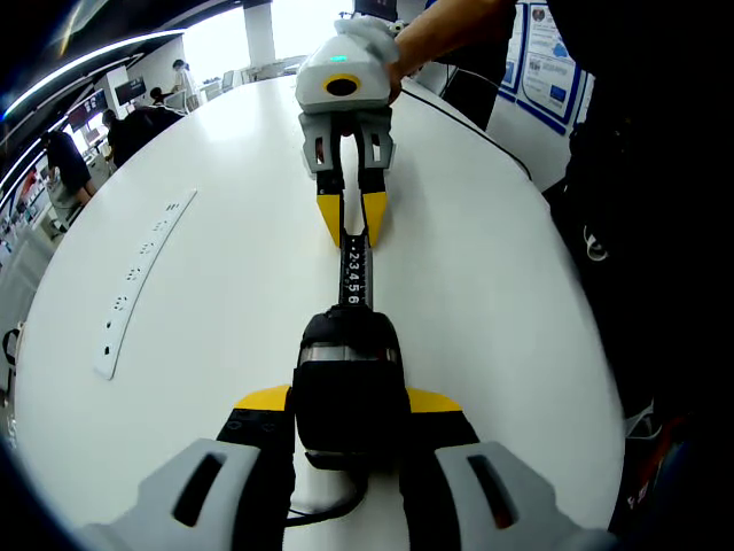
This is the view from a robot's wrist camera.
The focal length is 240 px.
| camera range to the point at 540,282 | 0.210 meters |
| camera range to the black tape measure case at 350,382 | 0.078 meters |
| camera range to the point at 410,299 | 0.198 meters |
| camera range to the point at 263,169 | 0.324 meters |
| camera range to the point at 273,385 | 0.155 meters |
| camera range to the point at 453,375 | 0.160 meters |
